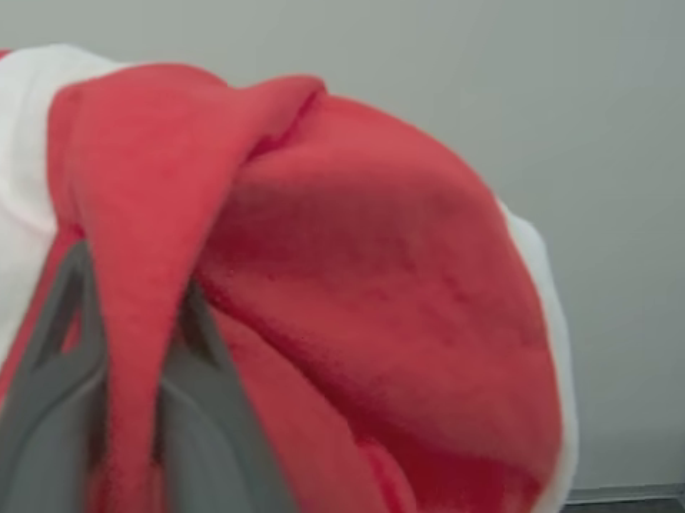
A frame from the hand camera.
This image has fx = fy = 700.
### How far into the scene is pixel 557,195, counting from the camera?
54.7 cm.

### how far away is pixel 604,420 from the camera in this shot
67.9 cm.

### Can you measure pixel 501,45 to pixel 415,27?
5.6 cm.

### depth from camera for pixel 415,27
46.4 cm.

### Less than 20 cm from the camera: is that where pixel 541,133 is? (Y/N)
N.

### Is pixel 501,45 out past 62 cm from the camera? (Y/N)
N.

